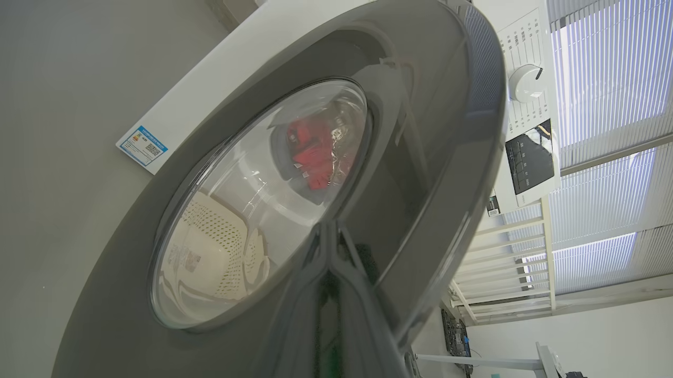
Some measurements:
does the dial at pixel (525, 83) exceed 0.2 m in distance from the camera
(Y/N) Y
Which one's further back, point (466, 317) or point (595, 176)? point (466, 317)
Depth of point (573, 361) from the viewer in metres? approximately 1.55 m
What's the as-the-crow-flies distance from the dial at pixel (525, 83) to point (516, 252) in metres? approximately 1.63 m
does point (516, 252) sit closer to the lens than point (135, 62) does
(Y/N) N
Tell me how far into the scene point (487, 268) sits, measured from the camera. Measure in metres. approximately 1.71 m
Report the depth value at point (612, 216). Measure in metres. approximately 1.45 m
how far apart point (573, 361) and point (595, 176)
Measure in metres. approximately 1.24 m
